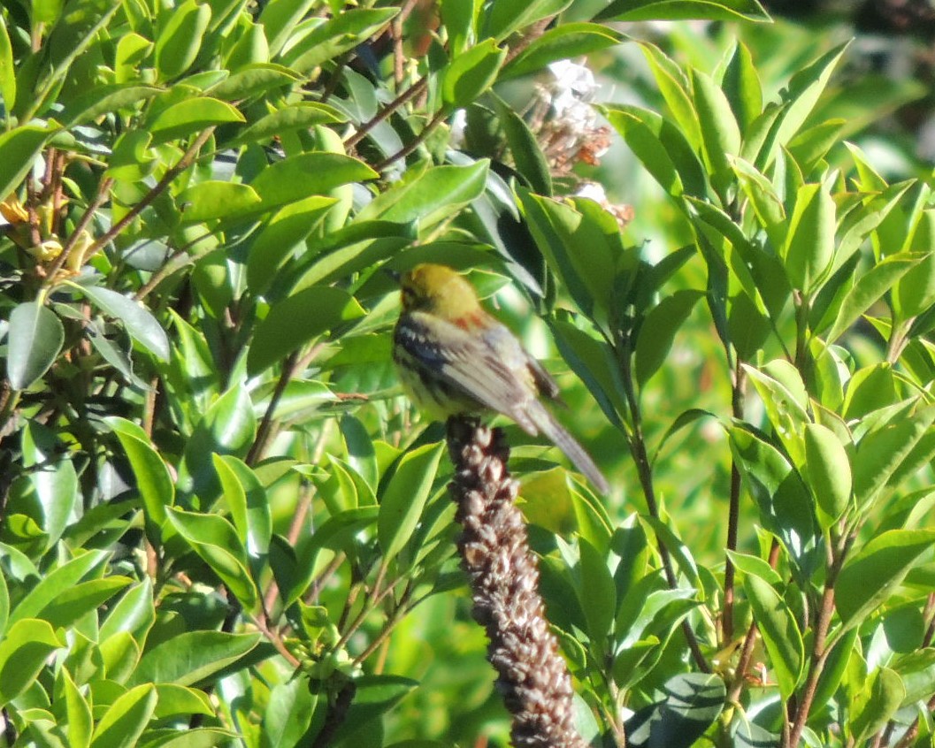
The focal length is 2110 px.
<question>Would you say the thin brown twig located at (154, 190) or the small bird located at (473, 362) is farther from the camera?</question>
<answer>small bird</answer>
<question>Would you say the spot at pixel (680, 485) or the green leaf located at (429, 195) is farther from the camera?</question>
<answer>spot at pixel (680, 485)</answer>
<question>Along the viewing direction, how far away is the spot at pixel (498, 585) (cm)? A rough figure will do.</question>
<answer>68</answer>
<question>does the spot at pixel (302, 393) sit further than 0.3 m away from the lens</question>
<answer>yep</answer>
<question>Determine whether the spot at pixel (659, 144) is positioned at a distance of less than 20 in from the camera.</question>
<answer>nope</answer>
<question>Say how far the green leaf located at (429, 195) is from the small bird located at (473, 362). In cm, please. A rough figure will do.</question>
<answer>24</answer>
